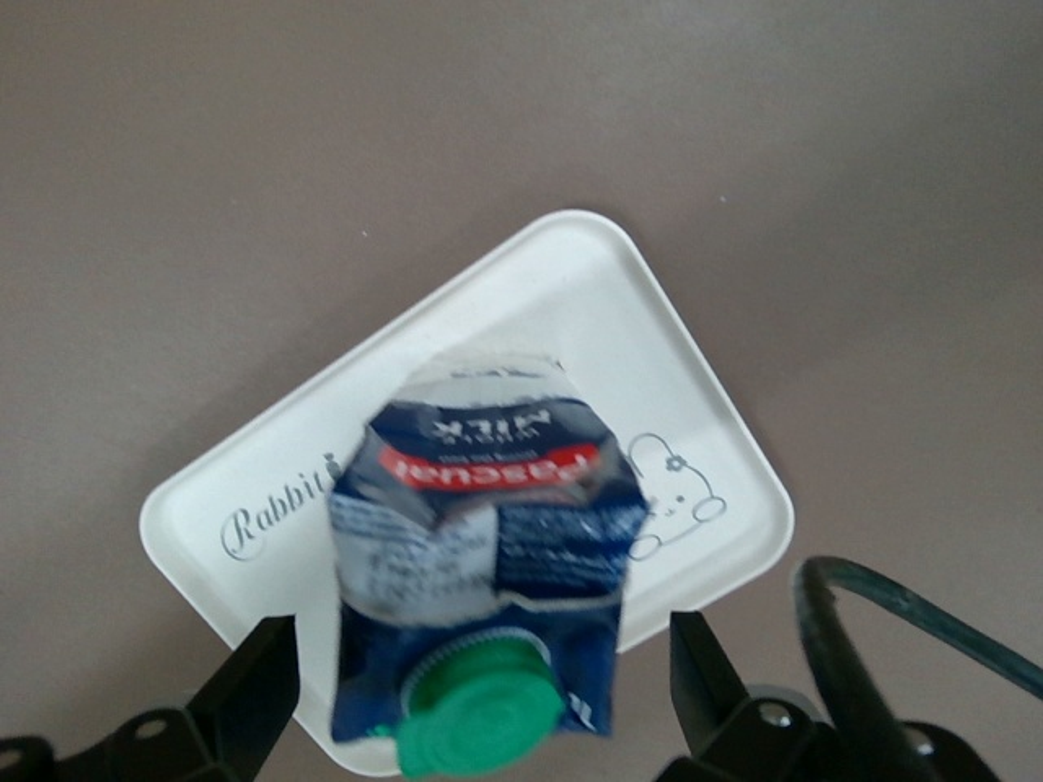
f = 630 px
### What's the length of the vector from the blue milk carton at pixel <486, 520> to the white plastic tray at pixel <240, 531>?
Going straight from the blue milk carton at pixel <486, 520> to the white plastic tray at pixel <240, 531> covers 254 millimetres.

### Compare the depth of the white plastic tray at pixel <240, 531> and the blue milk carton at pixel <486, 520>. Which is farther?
For the white plastic tray at pixel <240, 531> versus the blue milk carton at pixel <486, 520>, the deeper object is the white plastic tray.

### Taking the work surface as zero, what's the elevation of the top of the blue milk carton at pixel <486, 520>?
The top of the blue milk carton at pixel <486, 520> is 204 millimetres above the work surface.

